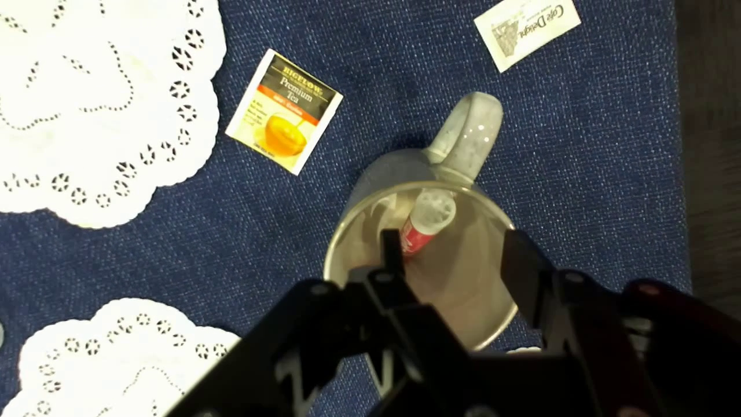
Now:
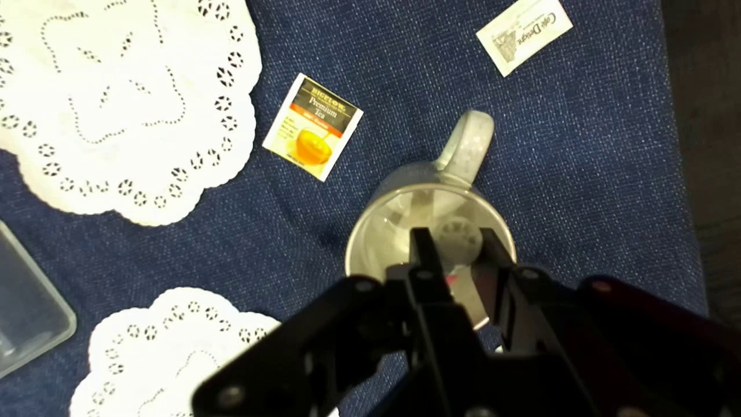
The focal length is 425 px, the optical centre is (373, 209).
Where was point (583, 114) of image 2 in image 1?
[589, 119]
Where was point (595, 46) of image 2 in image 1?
[606, 44]
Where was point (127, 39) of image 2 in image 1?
[59, 6]
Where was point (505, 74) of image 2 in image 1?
[502, 69]
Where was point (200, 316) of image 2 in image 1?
[150, 329]
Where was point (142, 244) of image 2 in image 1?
[82, 248]
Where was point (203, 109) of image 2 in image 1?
[155, 94]
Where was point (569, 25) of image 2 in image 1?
[577, 21]
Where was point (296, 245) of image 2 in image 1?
[262, 253]
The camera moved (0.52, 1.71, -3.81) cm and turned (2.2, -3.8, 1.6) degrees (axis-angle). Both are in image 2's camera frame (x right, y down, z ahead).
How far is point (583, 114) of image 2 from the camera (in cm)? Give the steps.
In image 1: (589, 119)
Lens distortion: small
With the camera's turn undone = (589, 119) rotated by (-2.2, 3.8, -1.6) degrees = (621, 126)
Disparity in x = 621 - 583 = 38 px
Pixels from centre = 621 - 373 = 248 px
Depth = (focal length × move right - pixels from centre × move ahead) / disparity = (425 × 0.52 - 248 × (-3.81)) / 38 = (221 - (-944.88)) / 38 = 1165.88 / 38 = 30.7 cm
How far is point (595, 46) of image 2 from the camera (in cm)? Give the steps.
In image 1: (606, 44)
Lens distortion: small
With the camera's turn undone = (606, 44) rotated by (-2.2, 3.8, -1.6) degrees = (636, 50)
Disparity in x = 636 - 595 = 41 px
Pixels from centre = 636 - 373 = 263 px
Depth = (focal length × move right - pixels from centre × move ahead) / disparity = (425 × 0.52 - 263 × (-3.81)) / 41 = (221 - (-1002.03)) / 41 = 1223.03 / 41 = 29.8 cm
